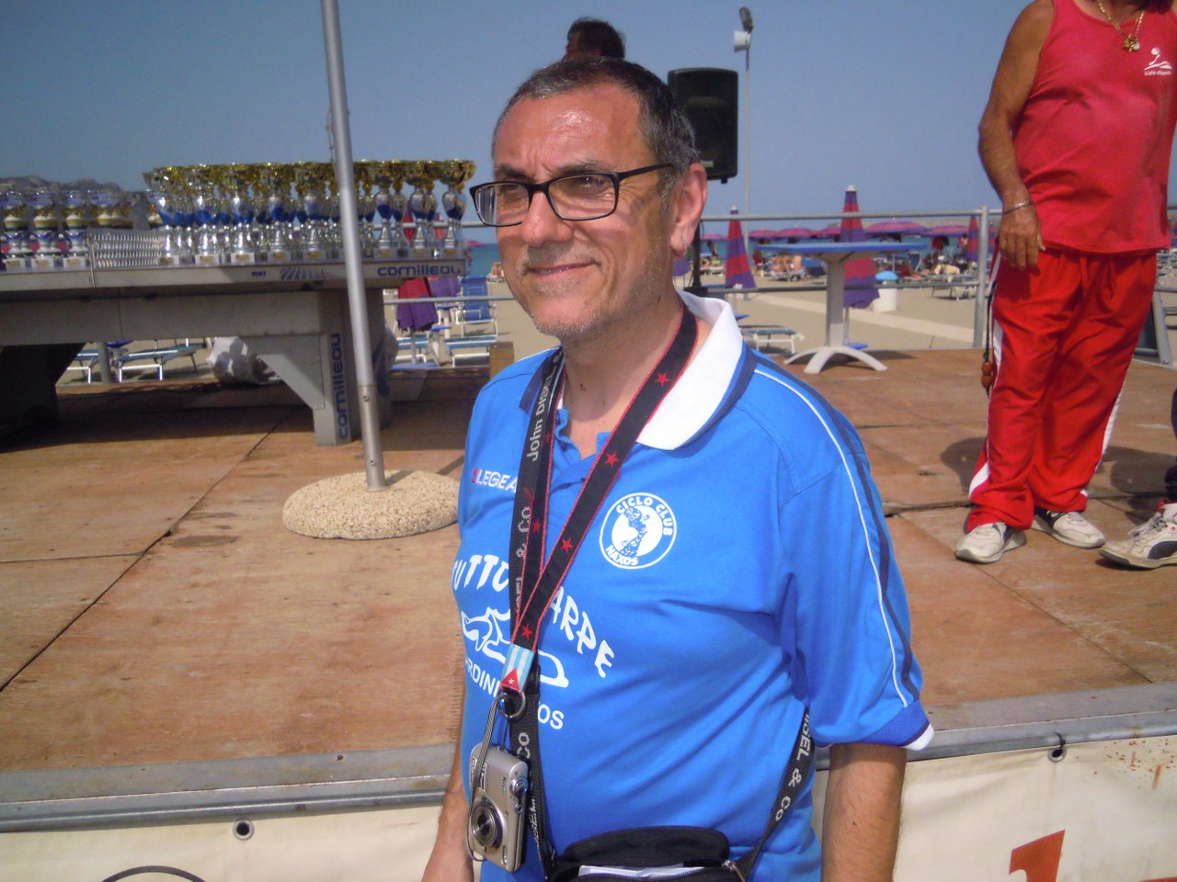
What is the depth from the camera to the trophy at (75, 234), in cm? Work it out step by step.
Edges: (74, 190), (77, 268)
Real span across the view ≈ 30.1 cm
Span in pixels = √((77 − 74)² + (268 − 190)²) = 78 px
Focal length ≈ 950 px
Depth = focal length × real span ÷ span in pixels = 950 × 30.1 ÷ 78 = 366.6 cm
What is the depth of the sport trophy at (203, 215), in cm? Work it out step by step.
Edges: (202, 165), (209, 265)
Real span across the view ≈ 41.3 cm
Span in pixels = √((209 − 202)² + (265 − 165)²) = 100 px
Depth = focal length × real span ÷ span in pixels = 950 × 41.3 ÷ 100 = 392.4 cm
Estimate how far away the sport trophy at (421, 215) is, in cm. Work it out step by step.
Edges: (421, 161), (420, 257)
Real span across the view ≈ 38.4 cm
Span in pixels = √((421 − 420)² + (257 − 161)²) = 96 px
Depth = focal length × real span ÷ span in pixels = 950 × 38.4 ÷ 96 = 380.0 cm
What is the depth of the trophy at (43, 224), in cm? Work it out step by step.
Edges: (43, 189), (48, 269)
Real span across the view ≈ 34.9 cm
Span in pixels = √((48 − 43)² + (269 − 189)²) = 80 px
Depth = focal length × real span ÷ span in pixels = 950 × 34.9 ÷ 80 = 414.4 cm
